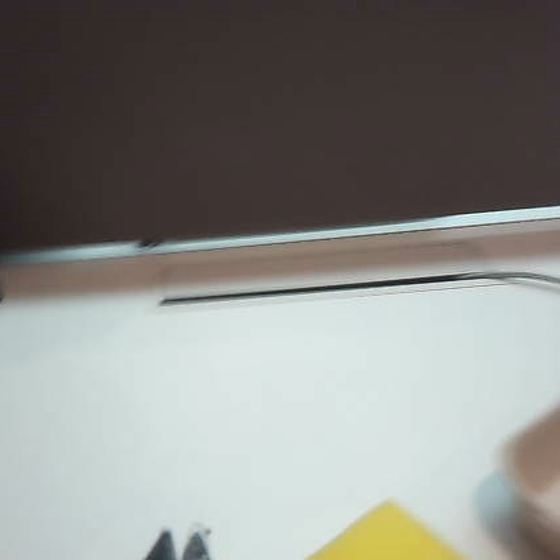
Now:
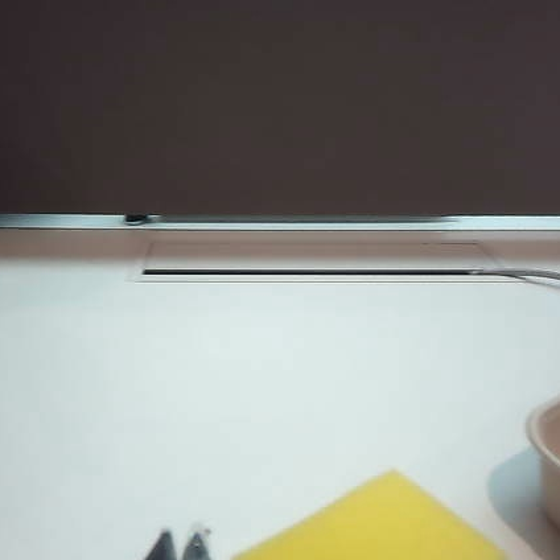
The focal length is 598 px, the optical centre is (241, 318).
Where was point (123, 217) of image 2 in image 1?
[137, 242]
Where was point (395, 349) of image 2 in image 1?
[392, 368]
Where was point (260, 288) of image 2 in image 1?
[268, 311]
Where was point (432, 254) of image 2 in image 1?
[426, 259]
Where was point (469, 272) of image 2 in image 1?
[459, 277]
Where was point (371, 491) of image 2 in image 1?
[371, 523]
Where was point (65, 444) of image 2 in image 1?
[113, 486]
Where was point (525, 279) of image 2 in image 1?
[512, 281]
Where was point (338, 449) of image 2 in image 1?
[344, 475]
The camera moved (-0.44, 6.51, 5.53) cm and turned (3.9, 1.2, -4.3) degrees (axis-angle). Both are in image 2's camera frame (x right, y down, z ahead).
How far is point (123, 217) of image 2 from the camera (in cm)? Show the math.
In image 1: (137, 242)
Lens distortion: small
Corrected for the turn = (137, 242) rotated by (-3.9, -1.2, 4.3) degrees = (129, 275)
Parallax in y = 275 - 217 = 58 px
Pixels from centre = 275 - 318 = -43 px
Depth = (focal length × move down - pixels from centre × move ahead) / parallax = (598 × 6.51 - (-43) × 5.53) / 58 = (3892.98 - (-237.79)) / 58 = 4130.77 / 58 = 71.2 cm
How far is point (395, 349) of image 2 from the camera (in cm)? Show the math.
In image 1: (392, 368)
Lens distortion: small
Corrected for the turn = (392, 368) rotated by (-3.9, -1.2, 4.3) degrees = (374, 420)
Parallax in y = 420 - 349 = 71 px
Pixels from centre = 420 - 318 = 102 px
Depth = (focal length × move down - pixels from centre × move ahead) / parallax = (598 × 6.51 - 102 × 5.53) / 71 = (3892.98 - 564.06) / 71 = 3328.92 / 71 = 46.9 cm
